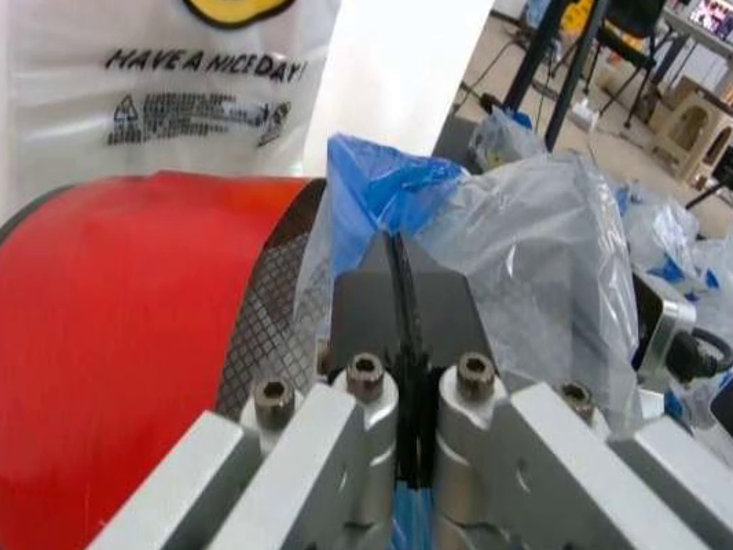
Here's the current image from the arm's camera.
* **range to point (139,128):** 0.36 m
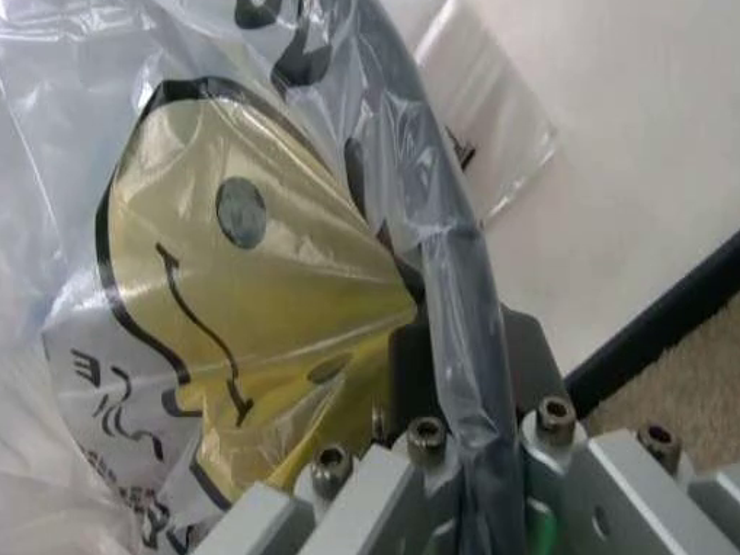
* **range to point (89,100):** 0.14 m
